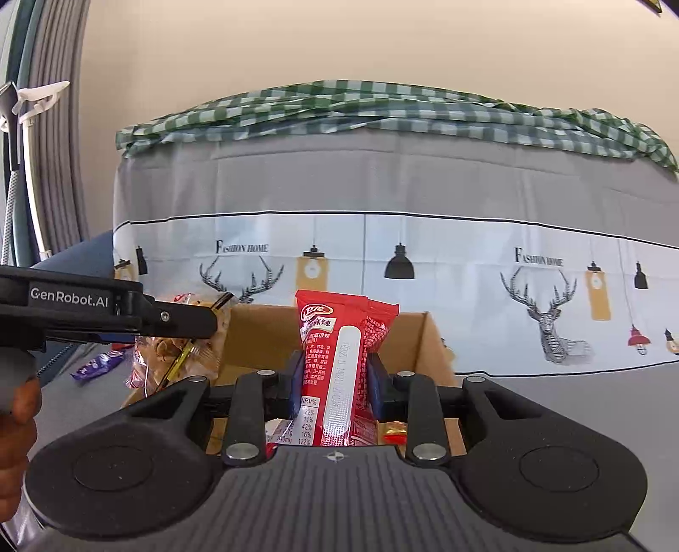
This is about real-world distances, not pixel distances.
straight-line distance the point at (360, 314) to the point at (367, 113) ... 54.3 centimeters
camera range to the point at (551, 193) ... 54.9 centimeters
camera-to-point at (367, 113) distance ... 56.4 centimeters
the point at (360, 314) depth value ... 15.7 centimeters
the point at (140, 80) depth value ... 69.8 centimeters
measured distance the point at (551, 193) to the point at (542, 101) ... 33.3 centimeters
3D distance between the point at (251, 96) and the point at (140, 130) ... 28.3 centimeters
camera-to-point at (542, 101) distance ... 62.5 centimeters
